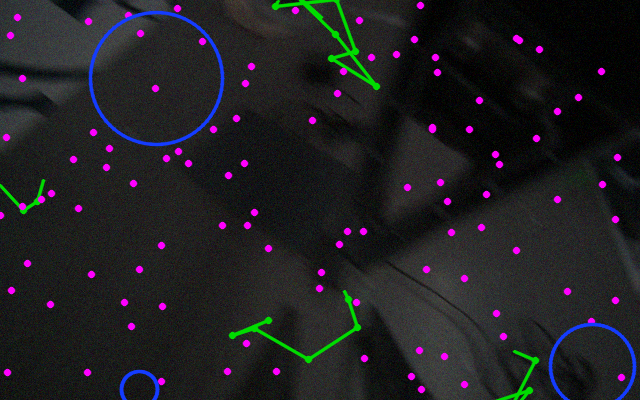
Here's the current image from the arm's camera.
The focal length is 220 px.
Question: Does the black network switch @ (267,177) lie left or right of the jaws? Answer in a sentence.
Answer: To center on the black network switch @ (267,177), the arm must translate left.

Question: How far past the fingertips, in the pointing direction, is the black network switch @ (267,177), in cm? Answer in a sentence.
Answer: Moving straight along its axis, the tool tip reaches the level of the black network switch @ (267,177) after 15.7 cm.

